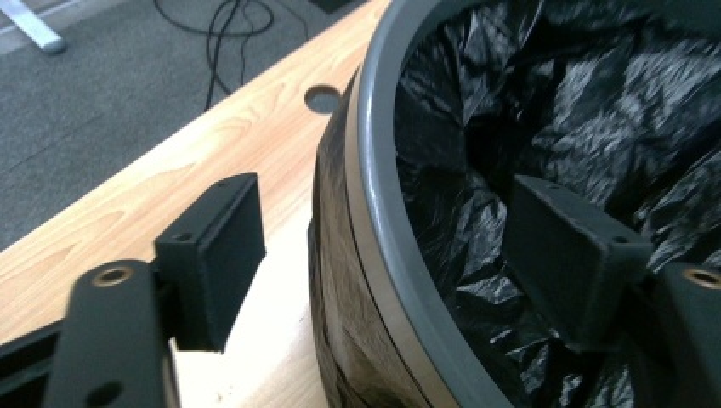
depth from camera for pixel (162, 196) 38.3 cm
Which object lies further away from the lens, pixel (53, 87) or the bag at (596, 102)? pixel (53, 87)
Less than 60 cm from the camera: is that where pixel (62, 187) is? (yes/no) no
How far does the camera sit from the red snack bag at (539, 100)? This image doesn't seem to have a red snack bag in it.
